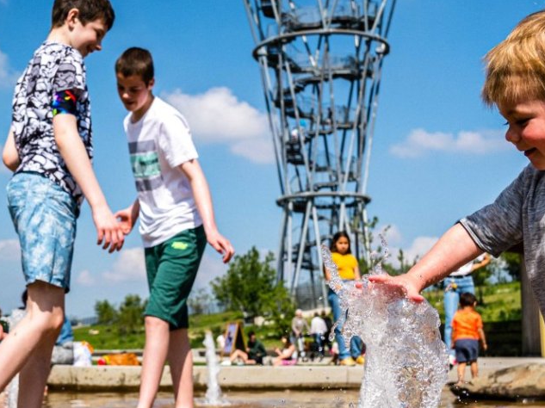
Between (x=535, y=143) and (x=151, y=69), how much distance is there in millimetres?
3692

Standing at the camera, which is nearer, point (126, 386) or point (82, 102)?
point (82, 102)

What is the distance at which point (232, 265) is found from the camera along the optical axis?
51227 mm

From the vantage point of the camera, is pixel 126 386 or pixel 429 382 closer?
pixel 429 382

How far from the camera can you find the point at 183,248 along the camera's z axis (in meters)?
5.48

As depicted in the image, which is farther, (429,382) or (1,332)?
(1,332)

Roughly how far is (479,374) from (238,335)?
9106 mm

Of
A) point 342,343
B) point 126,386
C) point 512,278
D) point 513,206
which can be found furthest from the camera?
point 512,278

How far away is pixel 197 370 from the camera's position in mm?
13485

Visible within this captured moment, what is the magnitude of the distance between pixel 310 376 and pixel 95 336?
4091cm

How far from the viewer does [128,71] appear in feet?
18.3

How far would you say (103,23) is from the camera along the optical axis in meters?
4.95

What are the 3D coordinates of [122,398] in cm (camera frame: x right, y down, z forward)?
(-164, 213, 1022)

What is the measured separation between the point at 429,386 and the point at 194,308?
52.9 m

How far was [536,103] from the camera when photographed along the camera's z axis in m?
2.27

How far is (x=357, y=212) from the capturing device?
49.4 m

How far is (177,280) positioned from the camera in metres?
5.43

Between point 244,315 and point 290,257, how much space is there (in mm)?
4488

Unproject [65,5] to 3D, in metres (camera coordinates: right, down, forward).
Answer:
(-1.04, -1.00, 4.87)

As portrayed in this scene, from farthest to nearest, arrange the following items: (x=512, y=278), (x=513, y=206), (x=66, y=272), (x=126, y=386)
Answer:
(x=512, y=278) → (x=126, y=386) → (x=66, y=272) → (x=513, y=206)

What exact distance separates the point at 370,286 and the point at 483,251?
14.2 inches

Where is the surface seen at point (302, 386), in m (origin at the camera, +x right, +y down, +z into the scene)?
(0.38, 2.31, 11.67)

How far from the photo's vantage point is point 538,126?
2264 mm
